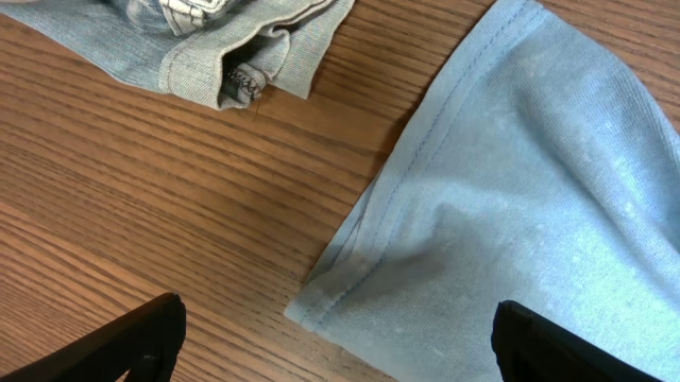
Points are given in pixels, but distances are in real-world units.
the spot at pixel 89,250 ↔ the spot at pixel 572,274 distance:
24.2 centimeters
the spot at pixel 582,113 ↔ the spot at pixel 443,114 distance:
5.4 centimeters
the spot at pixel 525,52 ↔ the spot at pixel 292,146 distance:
10.7 centimeters
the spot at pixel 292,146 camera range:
16.2 centimeters
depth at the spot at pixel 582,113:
13.7 centimeters
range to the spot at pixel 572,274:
14.4 centimeters
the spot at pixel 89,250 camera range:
19.0 centimeters
